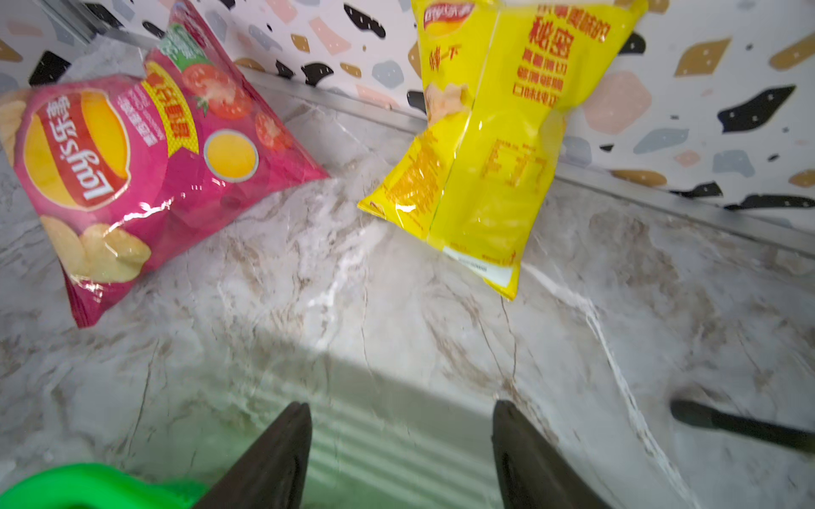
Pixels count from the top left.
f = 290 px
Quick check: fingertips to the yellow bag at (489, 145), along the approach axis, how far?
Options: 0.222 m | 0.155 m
0.155 m
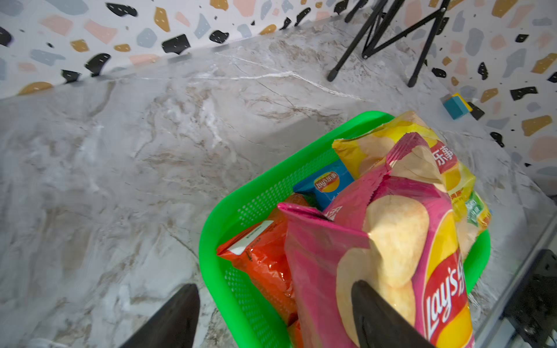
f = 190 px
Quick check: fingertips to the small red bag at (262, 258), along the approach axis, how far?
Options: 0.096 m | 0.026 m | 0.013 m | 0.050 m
0.096 m
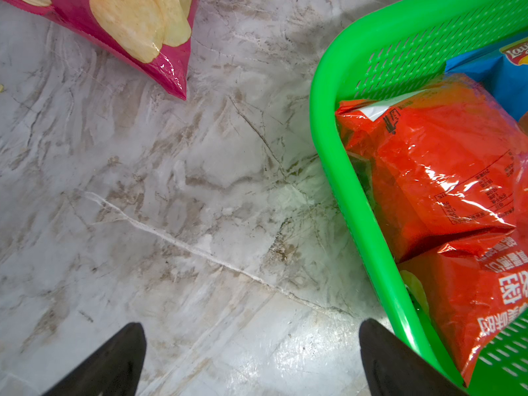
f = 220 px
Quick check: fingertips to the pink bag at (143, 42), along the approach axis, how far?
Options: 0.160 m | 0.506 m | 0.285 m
0.160 m
